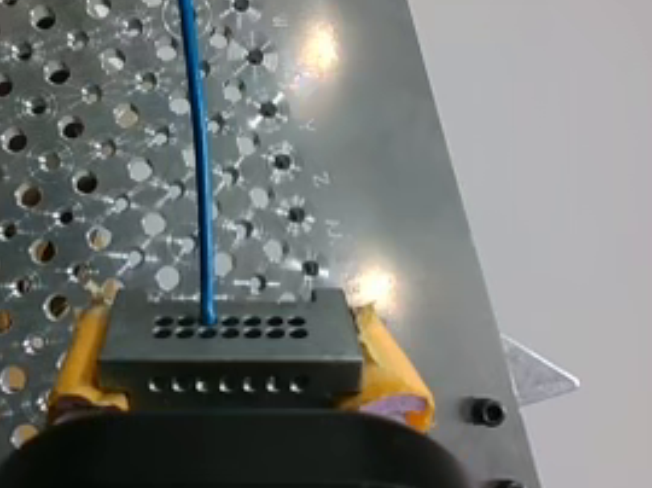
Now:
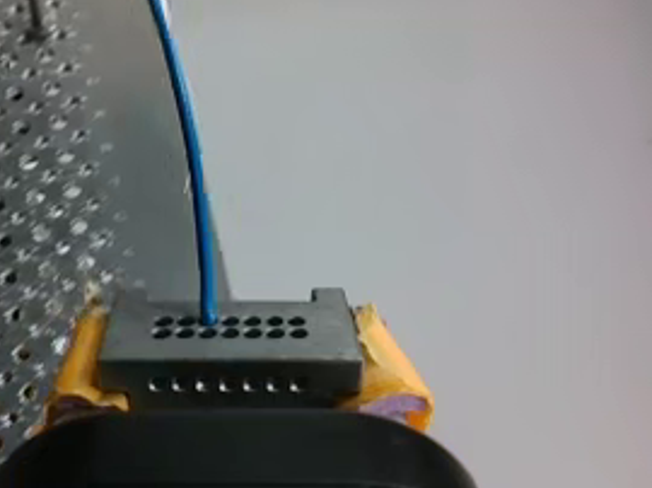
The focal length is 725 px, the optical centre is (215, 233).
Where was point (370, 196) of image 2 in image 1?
out of view
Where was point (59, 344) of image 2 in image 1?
[176, 103]
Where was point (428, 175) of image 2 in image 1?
out of view
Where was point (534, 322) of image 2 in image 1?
out of view
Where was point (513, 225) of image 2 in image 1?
out of view
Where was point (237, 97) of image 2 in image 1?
out of view
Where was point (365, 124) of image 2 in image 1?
out of view
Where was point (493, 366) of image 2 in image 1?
out of view
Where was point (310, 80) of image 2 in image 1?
out of view
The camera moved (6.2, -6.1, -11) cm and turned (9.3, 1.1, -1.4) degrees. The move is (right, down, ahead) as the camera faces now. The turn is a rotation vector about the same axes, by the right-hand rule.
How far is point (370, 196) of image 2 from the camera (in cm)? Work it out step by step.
Same point in image 1: out of view, so can't triangulate
Estimated depth ≈ 42.5 cm
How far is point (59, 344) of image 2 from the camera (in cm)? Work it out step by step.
Same point in image 1: (176, 103)
Lens distortion: small
Corrected for the turn = (176, 103) rotated by (-9.3, -1.1, 1.4) degrees = (164, 221)
Shift in y = 221 - 344 = -123 px
Pixels from centre = 221 - 233 = -12 px
Depth = (focal length * move down - pixels from centre * move ahead) / shift = (725 * (-6.1) - (-12) * (-11)) / (-123) = (-4422.5 - 132) / (-123) = -4554.5 / (-123) = 37.0 cm
